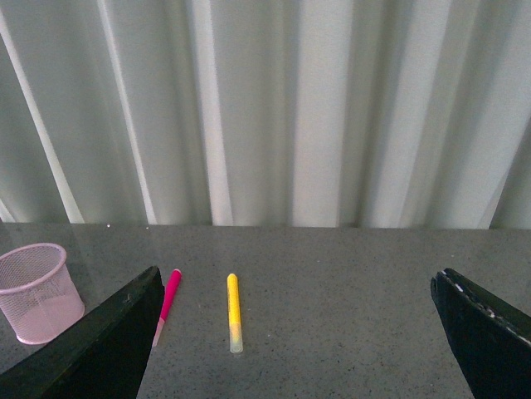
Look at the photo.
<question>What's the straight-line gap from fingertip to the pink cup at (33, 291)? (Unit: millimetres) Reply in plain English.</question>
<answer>From the end effector fingertips to the pink cup at (33, 291) it is 397 millimetres.</answer>
